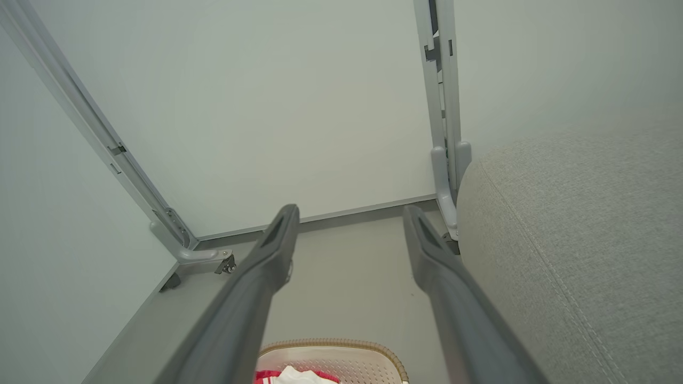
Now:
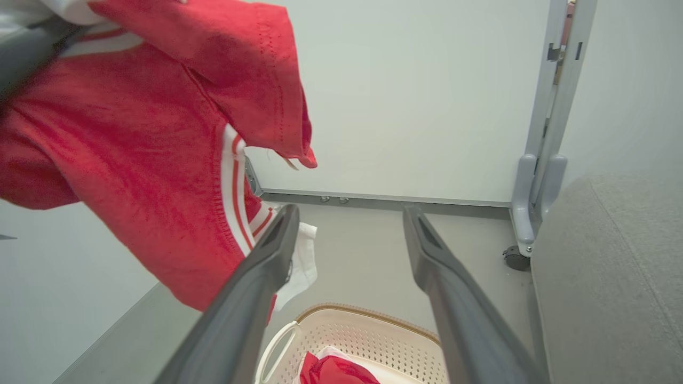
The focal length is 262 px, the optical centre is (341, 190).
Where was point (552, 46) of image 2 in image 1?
[427, 47]
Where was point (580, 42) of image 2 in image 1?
[450, 40]
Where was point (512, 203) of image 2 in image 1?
[437, 194]
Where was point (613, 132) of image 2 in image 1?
[499, 111]
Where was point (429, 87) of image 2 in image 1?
[334, 104]
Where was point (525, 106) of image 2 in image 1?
[421, 105]
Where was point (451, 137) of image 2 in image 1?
[367, 146]
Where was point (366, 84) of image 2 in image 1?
[274, 111]
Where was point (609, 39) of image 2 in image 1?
[472, 33]
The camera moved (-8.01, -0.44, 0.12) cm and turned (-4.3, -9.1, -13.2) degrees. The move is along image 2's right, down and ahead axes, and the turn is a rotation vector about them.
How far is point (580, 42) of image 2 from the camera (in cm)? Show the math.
Match in image 1: (450, 40)
Lens distortion: too large to triangulate
Estimated depth ≈ 52.8 cm
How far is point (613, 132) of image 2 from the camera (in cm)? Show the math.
Match in image 1: (499, 111)
Lens distortion: too large to triangulate
Estimated depth ≈ 58.5 cm
